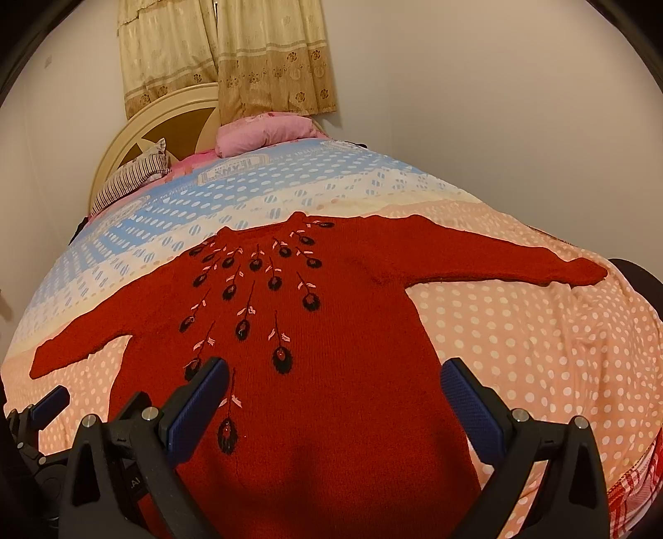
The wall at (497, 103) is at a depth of 84.4 centimetres.
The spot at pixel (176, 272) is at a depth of 37.3 centimetres.
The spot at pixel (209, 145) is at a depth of 136.0 centimetres.
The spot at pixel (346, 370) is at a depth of 21.4 centimetres.
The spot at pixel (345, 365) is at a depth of 21.9 centimetres.
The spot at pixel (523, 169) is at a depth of 91.8 centimetres.
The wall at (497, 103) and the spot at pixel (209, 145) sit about 173.2 centimetres from each other.
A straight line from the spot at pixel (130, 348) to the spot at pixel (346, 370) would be 27.9 centimetres long.
